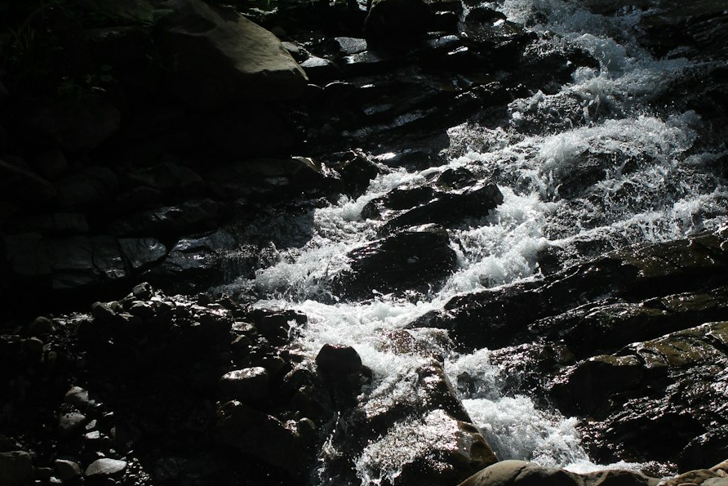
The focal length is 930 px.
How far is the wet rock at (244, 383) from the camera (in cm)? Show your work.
Opposite edges: (218, 385), (270, 385)
Actual size ≈ 36.6 cm
Size in the image = 270 - 218 = 52 px
Depth = focal length × actual size / size in the image = 930 × 36.6 / 52 = 654.6 cm
